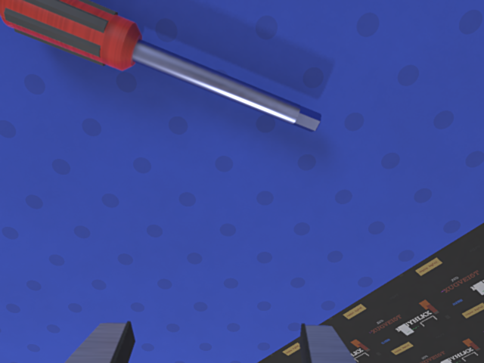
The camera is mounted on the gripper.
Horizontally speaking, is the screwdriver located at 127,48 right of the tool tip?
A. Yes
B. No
B
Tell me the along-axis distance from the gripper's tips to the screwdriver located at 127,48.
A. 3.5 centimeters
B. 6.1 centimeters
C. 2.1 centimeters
B
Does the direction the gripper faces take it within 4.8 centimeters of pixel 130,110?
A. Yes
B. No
B
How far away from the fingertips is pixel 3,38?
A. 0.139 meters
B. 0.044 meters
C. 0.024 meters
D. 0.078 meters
A
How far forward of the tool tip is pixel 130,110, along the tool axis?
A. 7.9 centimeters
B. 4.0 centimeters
A
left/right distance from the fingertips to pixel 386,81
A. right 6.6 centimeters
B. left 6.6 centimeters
A
